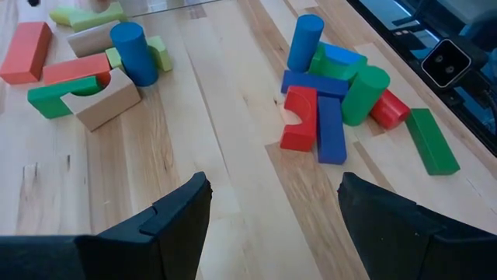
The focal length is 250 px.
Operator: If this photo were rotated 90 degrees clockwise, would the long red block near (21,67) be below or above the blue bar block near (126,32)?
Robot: Above
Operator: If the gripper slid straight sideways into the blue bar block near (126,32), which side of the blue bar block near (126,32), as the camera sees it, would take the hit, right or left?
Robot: Right
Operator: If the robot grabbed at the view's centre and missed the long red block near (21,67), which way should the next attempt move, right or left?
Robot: Left
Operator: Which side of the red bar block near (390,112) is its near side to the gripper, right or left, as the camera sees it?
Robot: Left
